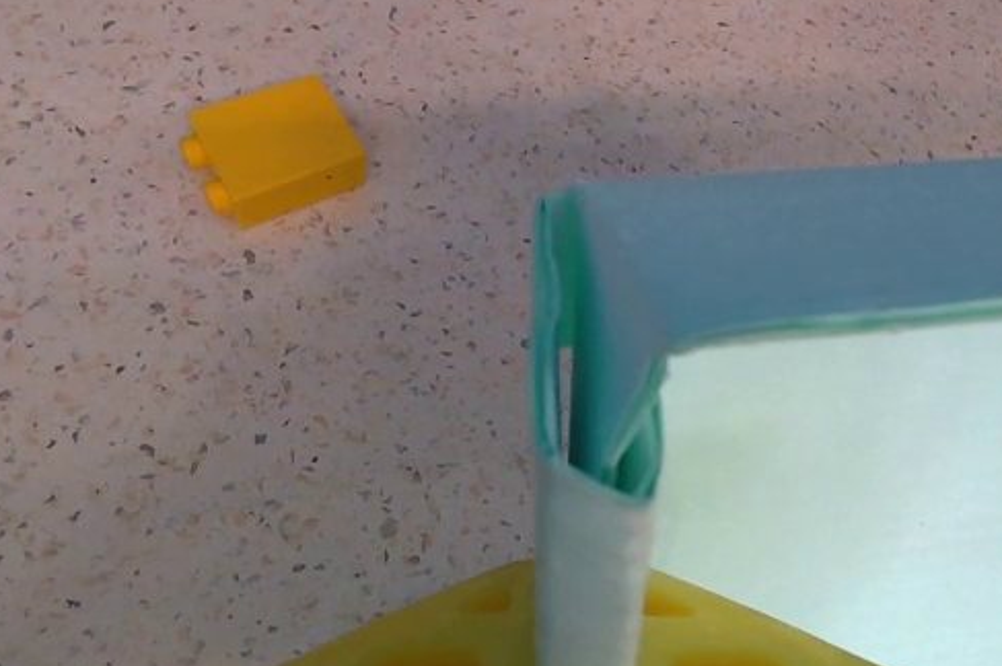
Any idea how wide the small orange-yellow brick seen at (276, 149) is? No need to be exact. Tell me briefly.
The small orange-yellow brick seen at (276, 149) measures 0.04 metres across.

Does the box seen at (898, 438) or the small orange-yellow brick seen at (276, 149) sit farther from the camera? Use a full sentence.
Of the box seen at (898, 438) and the small orange-yellow brick seen at (276, 149), the more remote from the camera is the small orange-yellow brick.

